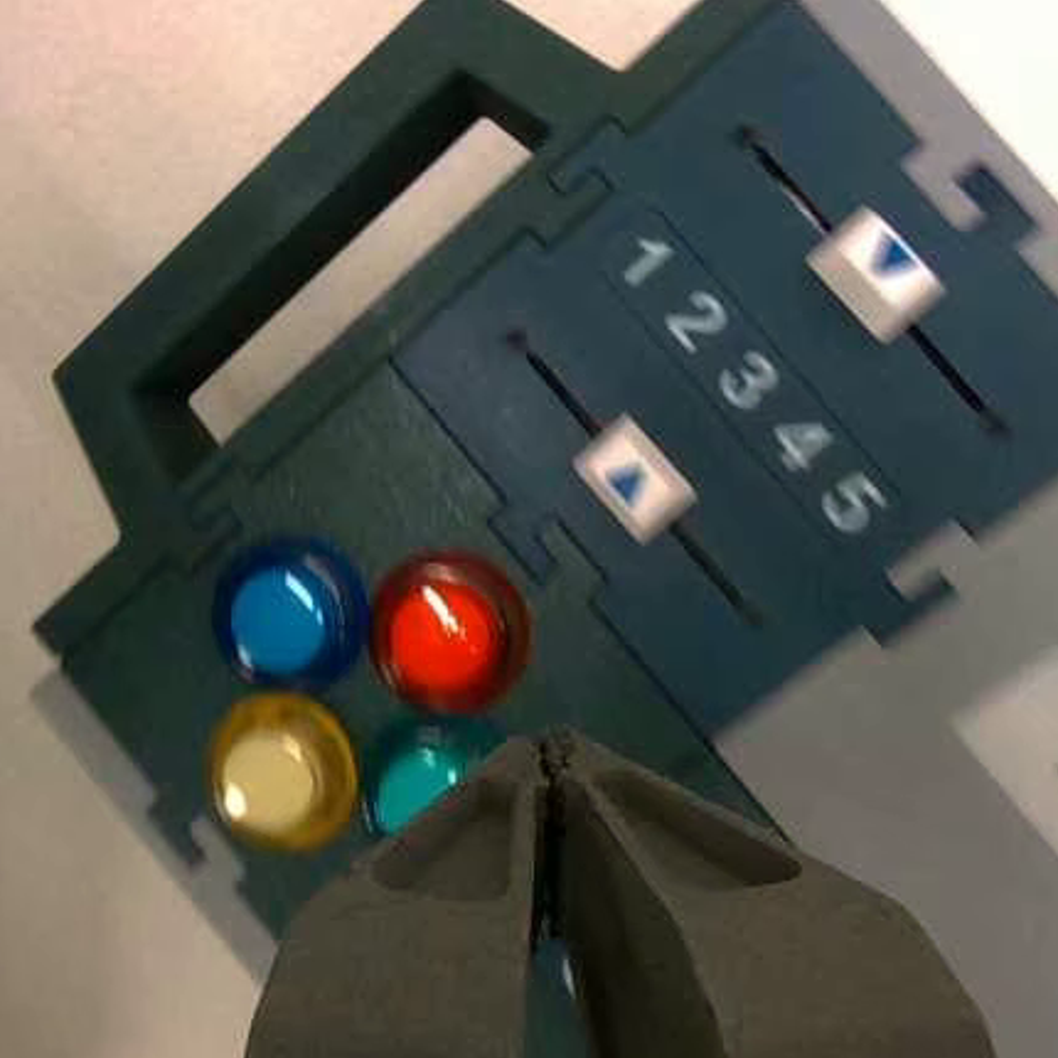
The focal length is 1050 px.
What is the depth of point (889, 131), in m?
0.190
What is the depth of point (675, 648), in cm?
20.6
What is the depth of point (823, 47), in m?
0.190
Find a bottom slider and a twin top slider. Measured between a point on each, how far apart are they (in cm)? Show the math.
Bottom slider: at (638, 478), depth ≈ 19.7 cm
Twin top slider: at (879, 271), depth ≈ 18.0 cm
Difference in the image plane ≈ 5.2 cm
Depth difference = 19.7 - 18.0 = 1.7 cm
Total distance = sqrt(difference in the image plane^2 + depth difference^2) = sqrt(5.2^2 + 1.7^2) = 5.5 cm
